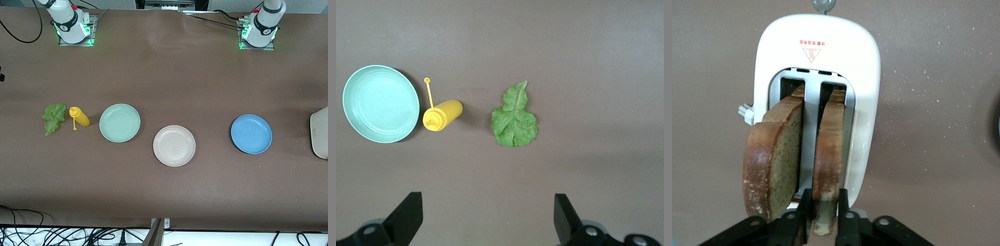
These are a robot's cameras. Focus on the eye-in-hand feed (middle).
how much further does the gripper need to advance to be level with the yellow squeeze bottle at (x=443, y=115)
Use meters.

0.282 m

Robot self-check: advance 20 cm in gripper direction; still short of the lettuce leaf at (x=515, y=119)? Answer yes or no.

Yes

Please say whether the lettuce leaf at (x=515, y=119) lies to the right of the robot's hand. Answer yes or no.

Yes

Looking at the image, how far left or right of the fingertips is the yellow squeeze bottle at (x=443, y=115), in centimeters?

Left 10.7 cm

